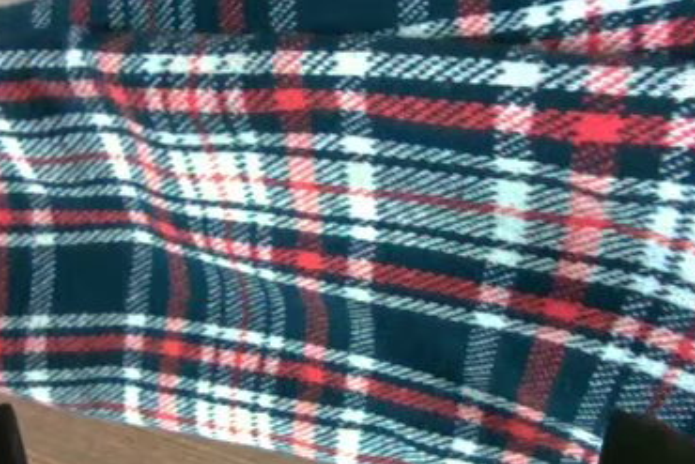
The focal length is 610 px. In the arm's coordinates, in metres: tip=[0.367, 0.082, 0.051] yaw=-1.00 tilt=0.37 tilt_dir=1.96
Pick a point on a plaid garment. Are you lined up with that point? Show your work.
Plaid garment: at (201, 205)
Going straight down, the gripper lands at: (391, 319)
Gap right in the image ≈ -0.044 m
Gap up in the image ≈ 0.020 m
Image right, in the arm's axes = (cos(yaw), sin(yaw)) = (cos(-1.00), sin(-1.00)) = (0.540, -0.841)
Image up, in the arm's axes = (-sin(yaw), cos(yaw)) = (0.841, 0.540)
Move = gap right × image right + gap up × image up = -0.044 × (0.540, -0.841) + 0.020 × (0.841, 0.540) = (-0.007, 0.048) m
Goal = tip + move = (0.367, 0.082) + (-0.007, 0.048) = (0.360, 0.130) m
Length of the move = √((-0.007)² + 0.048²) = 0.049 m
Lined up (within 0.02 m)? 0.049 ≥ 0.02, so no
